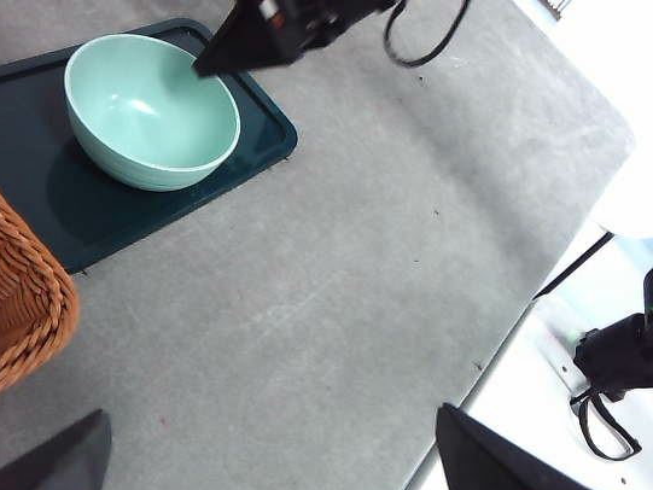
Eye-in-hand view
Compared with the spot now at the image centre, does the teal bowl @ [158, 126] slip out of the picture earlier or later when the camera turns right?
earlier
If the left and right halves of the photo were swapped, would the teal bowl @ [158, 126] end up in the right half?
yes
